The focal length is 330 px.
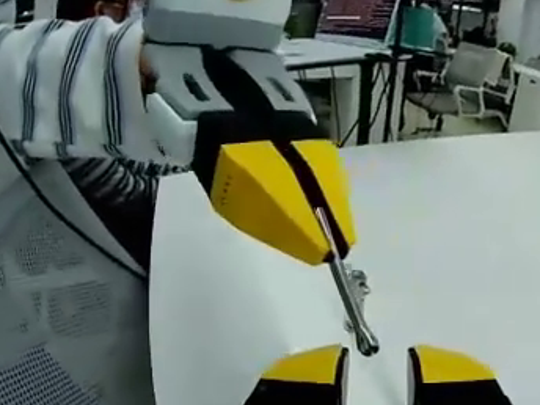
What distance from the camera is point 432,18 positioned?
4.953 feet

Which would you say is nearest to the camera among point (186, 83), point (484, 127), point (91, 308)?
point (186, 83)

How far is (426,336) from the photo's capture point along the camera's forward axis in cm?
24.7

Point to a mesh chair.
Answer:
[11,385]

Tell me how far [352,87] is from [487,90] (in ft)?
6.28

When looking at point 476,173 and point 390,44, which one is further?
point 390,44

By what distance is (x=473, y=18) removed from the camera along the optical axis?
4572 mm

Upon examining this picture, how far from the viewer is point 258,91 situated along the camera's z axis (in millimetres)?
153

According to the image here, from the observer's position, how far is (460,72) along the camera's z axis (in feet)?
7.28

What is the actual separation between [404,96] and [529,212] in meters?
1.98

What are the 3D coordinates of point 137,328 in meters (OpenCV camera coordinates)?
(-0.141, 0.123, 0.302)

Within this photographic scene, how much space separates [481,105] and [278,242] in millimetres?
2611

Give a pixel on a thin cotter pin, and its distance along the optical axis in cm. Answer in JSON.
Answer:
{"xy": [349, 299], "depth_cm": 9.9}

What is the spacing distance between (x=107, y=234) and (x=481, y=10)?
6714 mm

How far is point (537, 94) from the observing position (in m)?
2.35

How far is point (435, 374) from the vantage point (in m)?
0.08

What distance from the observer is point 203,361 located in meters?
0.25

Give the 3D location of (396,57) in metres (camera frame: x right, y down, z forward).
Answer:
(0.682, -0.842, 1.678)

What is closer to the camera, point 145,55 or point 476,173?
point 145,55
